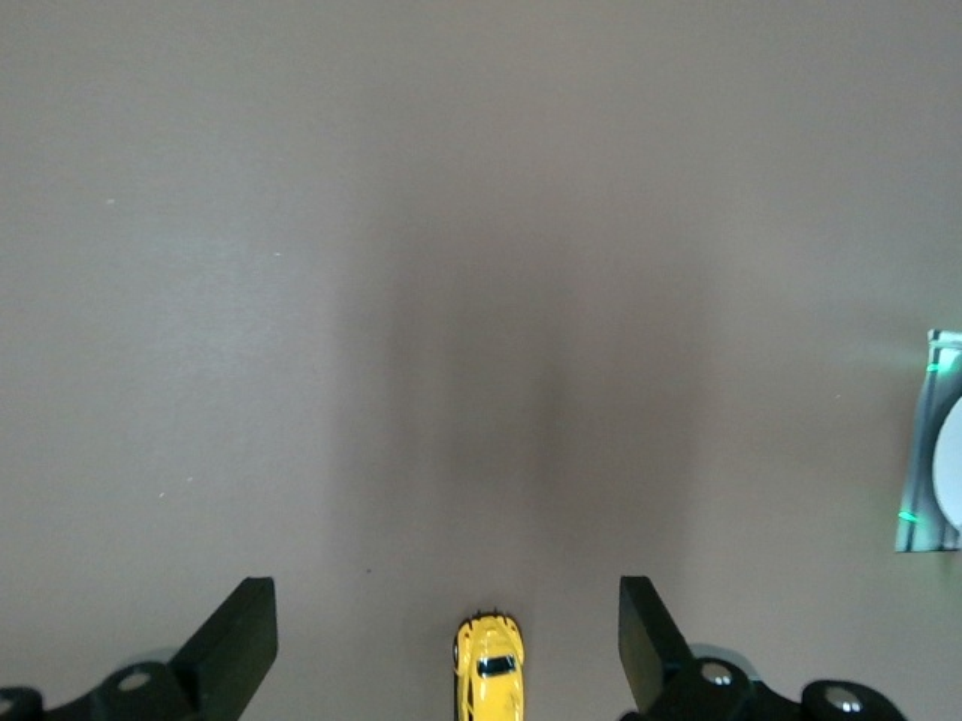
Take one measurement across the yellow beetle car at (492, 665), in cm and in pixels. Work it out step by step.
True size ≈ 4.5 cm
Opposite edges: (454, 665), (522, 665)
Size in pixels = 522 - 454 = 68 px
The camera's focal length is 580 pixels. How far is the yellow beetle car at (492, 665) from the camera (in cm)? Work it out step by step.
Depth = focal length * true size / size in pixels = 580 * 4.5 / 68 = 38.4 cm
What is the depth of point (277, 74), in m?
0.343
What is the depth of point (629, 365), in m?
0.421
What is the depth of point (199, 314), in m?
0.342
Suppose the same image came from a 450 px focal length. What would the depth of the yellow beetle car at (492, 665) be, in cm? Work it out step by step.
Depth = focal length * true size / size in pixels = 450 * 4.5 / 68 = 29.8 cm
